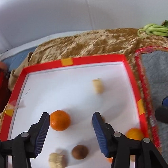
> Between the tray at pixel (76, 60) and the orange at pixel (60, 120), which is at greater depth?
The farther one is the tray.
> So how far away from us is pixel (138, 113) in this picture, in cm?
15.8 centimetres or so.
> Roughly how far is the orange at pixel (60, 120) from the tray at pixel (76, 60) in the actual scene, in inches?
Around 5.5 inches.
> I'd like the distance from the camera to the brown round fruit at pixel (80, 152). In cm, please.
Estimated at 12.3 centimetres.
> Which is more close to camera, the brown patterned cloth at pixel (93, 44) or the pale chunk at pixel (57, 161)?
The nearer one is the pale chunk.
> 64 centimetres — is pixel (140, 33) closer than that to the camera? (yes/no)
Yes.
